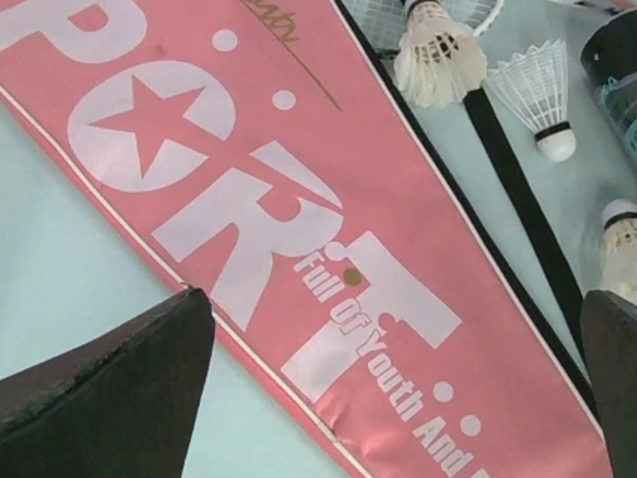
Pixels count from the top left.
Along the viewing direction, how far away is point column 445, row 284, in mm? ~397 mm
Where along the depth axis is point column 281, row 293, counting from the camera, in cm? ~38.7 cm
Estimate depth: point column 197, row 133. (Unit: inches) ~16.9 in
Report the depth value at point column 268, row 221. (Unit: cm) ~40.9 cm
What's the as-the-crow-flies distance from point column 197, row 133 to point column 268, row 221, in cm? ~7.7 cm
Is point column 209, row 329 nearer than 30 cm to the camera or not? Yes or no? Yes
